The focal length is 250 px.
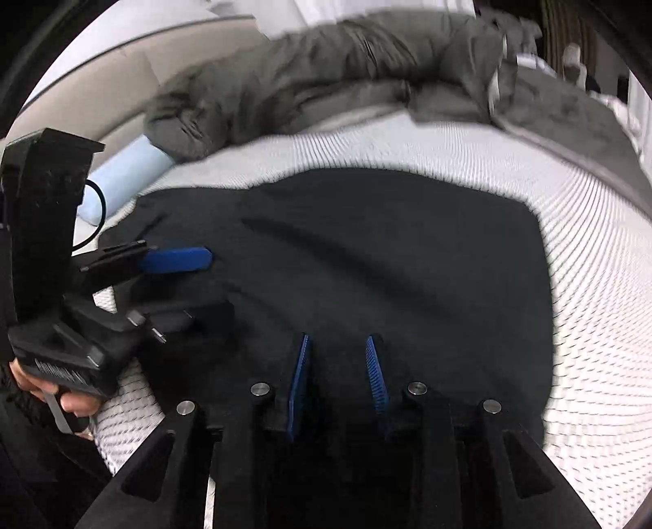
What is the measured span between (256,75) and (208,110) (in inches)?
5.99

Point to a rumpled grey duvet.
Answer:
(326, 61)

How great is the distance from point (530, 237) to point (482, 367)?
0.134 m

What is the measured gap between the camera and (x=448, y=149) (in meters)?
0.347

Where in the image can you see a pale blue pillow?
[126,175]

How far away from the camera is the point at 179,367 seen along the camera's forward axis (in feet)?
0.434

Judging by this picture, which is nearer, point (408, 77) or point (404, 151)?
point (404, 151)

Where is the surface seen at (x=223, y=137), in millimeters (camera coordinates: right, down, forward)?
(-298, -373, 537)

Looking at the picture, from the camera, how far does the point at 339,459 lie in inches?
3.64

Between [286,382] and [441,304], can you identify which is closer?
[286,382]

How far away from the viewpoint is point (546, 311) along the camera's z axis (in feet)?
0.402

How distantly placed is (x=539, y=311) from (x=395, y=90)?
23.80 inches

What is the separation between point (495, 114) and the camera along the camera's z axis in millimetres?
380

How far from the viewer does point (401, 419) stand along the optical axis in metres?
0.067

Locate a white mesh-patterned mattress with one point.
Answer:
(591, 244)

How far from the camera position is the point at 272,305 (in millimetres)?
155

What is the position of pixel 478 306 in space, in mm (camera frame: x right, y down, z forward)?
(84, 16, 132)

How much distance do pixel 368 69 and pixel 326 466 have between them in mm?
717

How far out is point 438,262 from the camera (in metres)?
0.156

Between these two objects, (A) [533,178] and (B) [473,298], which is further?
(A) [533,178]
